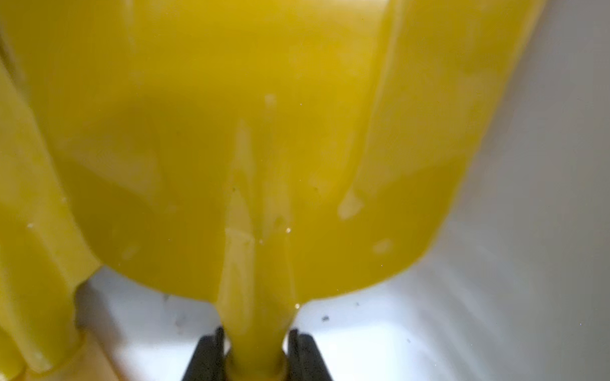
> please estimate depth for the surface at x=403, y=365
11.9 centimeters
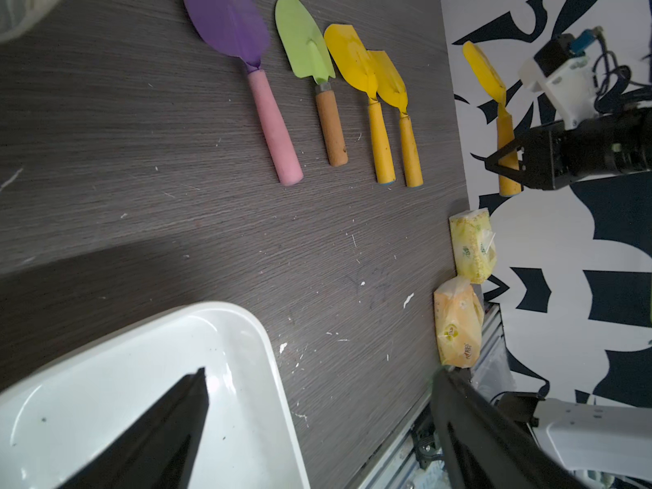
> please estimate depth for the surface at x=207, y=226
23.9 centimeters
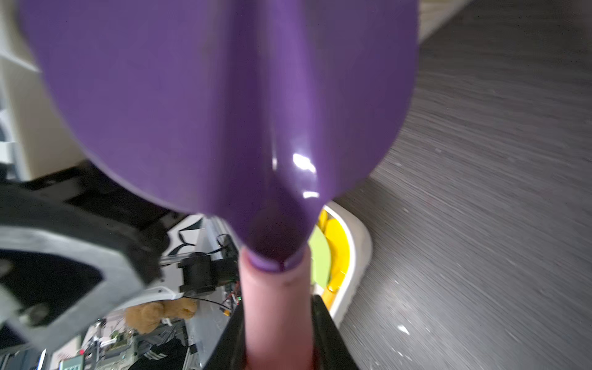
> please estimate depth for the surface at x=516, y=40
18.7 centimeters
